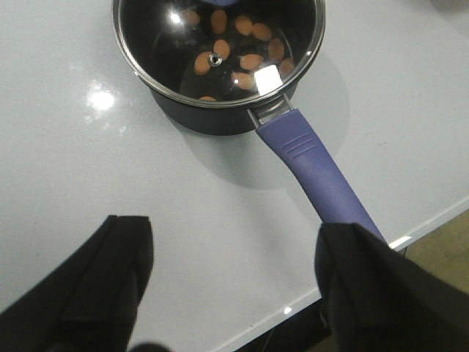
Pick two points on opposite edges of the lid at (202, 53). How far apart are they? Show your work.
Real size ≈ 14.9 cm
Edges: (124, 53), (315, 53)
Size in pixels = 315 - 124 = 191 px
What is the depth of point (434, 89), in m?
0.38
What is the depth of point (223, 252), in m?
0.33
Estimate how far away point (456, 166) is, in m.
0.36
